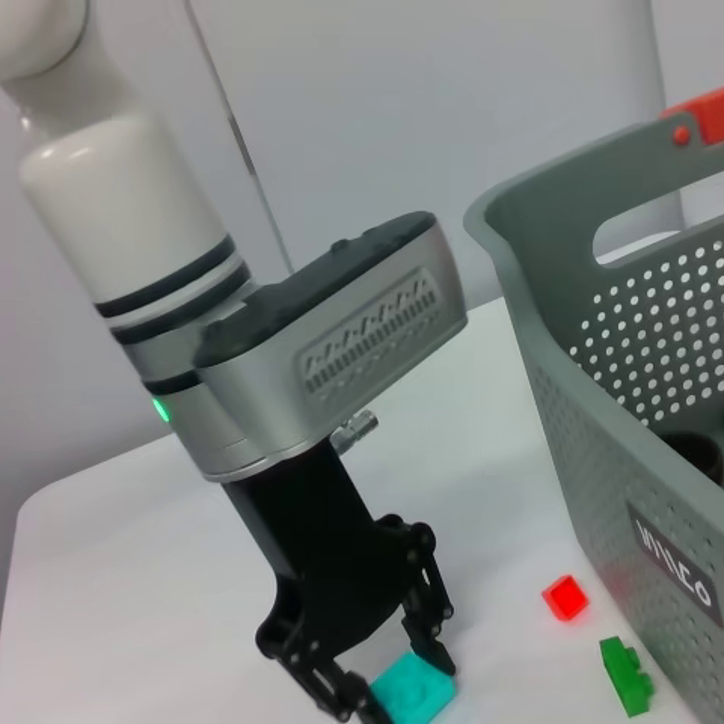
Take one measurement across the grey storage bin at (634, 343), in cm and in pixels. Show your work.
True span ≈ 26.3 cm
Edges: (674, 112), (674, 685)
Apparent span = 685 - 112 = 573 px
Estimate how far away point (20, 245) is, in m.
0.68
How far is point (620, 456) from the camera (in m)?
0.32
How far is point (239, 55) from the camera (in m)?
0.67
